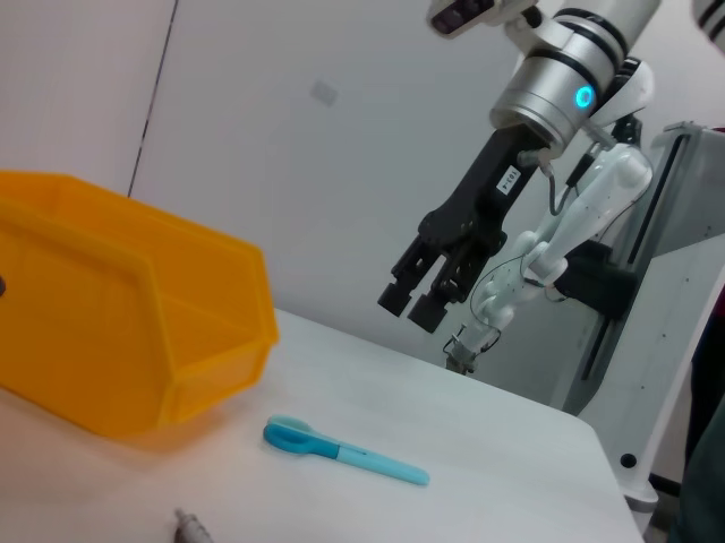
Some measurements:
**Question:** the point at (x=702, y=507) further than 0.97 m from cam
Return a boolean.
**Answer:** True

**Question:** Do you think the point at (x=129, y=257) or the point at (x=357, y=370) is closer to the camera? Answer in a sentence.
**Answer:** Weighing the point at (x=129, y=257) against the point at (x=357, y=370) for camera distance, the nearer is the point at (x=129, y=257).

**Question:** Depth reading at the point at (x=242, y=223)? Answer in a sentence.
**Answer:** Relative to the camera, the point at (x=242, y=223) sits at a depth of 0.84 m.

